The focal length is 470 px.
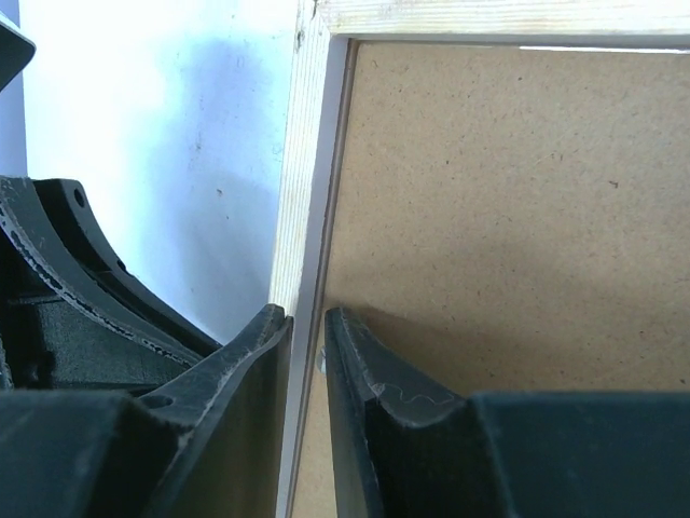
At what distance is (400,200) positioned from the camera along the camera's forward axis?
0.426ft

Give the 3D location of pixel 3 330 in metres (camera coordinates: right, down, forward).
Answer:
(-0.100, 0.021, 0.129)

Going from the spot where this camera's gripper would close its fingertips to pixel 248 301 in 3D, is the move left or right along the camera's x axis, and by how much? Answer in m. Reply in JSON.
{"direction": "left", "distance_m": 0.030}

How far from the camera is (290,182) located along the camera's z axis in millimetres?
145

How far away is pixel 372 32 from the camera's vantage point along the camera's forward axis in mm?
121

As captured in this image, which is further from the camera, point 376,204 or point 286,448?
point 286,448

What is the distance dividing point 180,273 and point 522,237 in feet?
0.600

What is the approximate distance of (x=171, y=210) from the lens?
0.238 m

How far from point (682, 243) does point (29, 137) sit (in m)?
0.470

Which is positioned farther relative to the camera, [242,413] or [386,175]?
[386,175]

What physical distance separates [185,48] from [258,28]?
5.3 cm

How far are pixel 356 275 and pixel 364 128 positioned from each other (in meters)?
0.043

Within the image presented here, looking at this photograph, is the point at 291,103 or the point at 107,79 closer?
the point at 291,103

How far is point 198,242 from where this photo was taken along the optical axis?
0.224 m

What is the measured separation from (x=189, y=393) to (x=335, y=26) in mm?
102

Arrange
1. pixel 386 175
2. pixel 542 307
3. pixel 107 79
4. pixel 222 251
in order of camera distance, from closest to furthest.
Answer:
pixel 542 307 → pixel 386 175 → pixel 222 251 → pixel 107 79

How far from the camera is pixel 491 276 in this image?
0.381 ft

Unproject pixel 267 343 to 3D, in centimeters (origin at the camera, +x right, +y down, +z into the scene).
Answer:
(-1.8, 2.0, 11.1)

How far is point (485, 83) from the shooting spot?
11.0 centimetres

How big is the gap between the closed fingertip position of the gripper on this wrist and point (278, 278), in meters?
0.017

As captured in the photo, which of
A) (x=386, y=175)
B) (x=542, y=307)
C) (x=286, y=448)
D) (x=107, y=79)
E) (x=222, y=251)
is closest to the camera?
(x=542, y=307)

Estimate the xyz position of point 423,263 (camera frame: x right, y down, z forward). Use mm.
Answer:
(21, 1, 128)

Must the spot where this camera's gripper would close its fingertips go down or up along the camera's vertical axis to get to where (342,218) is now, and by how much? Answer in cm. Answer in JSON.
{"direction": "up", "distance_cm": 3.0}

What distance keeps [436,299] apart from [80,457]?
105mm

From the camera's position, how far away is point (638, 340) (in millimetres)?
98

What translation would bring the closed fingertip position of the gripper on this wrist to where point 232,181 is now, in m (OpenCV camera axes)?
(-0.036, -0.051, 0.050)

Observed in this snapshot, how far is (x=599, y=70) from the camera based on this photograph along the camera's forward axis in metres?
0.095
